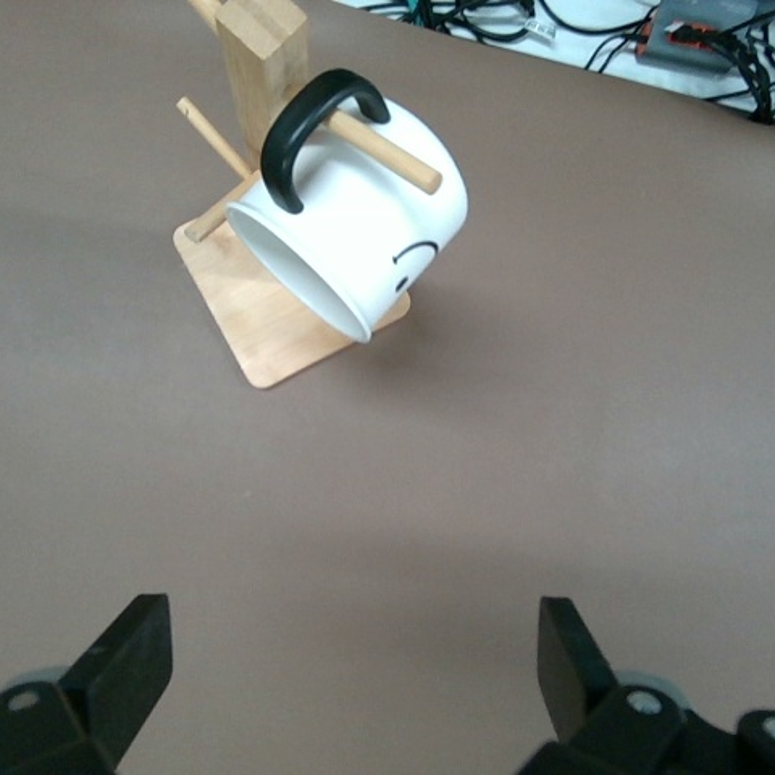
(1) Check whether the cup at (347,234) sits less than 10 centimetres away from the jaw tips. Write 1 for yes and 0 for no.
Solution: 0
